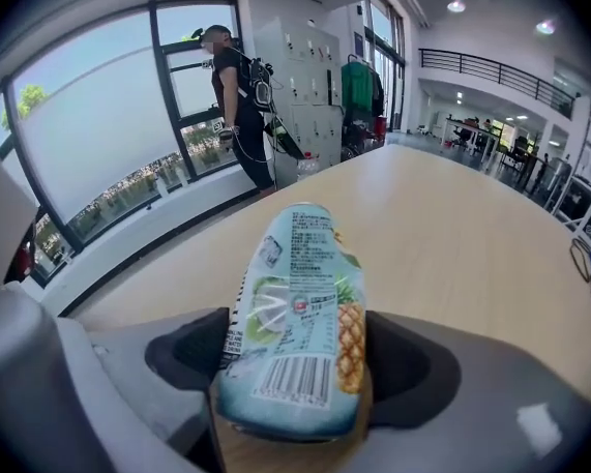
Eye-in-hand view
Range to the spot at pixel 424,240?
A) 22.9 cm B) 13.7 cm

B

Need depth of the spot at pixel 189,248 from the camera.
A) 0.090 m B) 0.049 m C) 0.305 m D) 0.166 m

D

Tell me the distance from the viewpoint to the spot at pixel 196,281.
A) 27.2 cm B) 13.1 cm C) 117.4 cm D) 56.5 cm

B

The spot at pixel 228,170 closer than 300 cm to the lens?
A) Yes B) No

A

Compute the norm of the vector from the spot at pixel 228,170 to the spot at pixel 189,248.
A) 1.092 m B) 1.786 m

B

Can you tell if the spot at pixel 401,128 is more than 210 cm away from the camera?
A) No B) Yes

B

